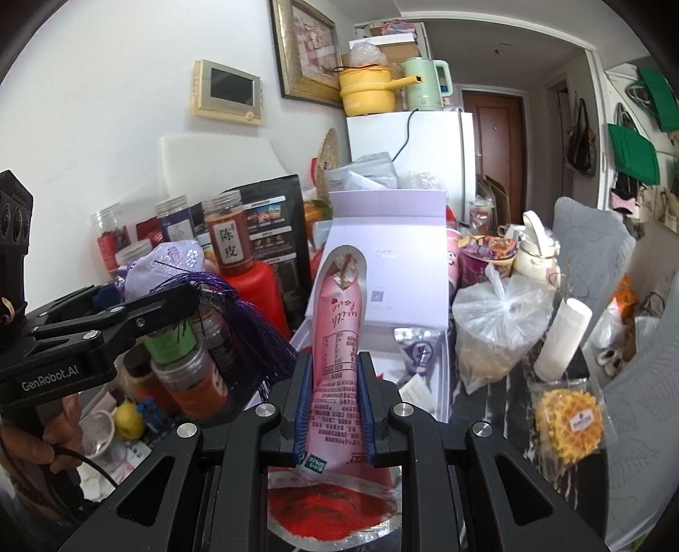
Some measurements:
- Depth of the point at (x=321, y=373) from the viewer? [inches] Just the number.
= 4.4
- How far off is the point at (x=128, y=332) from whoever took this picture? [inches] Just the number.
= 3.5
- So how far away from us is the pink snack sachet at (x=340, y=340) in this picture? [inches] Just the number.
= 4.7
- From where the camera stands, is the purple foil packet at (x=418, y=350) or the point at (x=321, y=305) closer?
= point at (x=321, y=305)
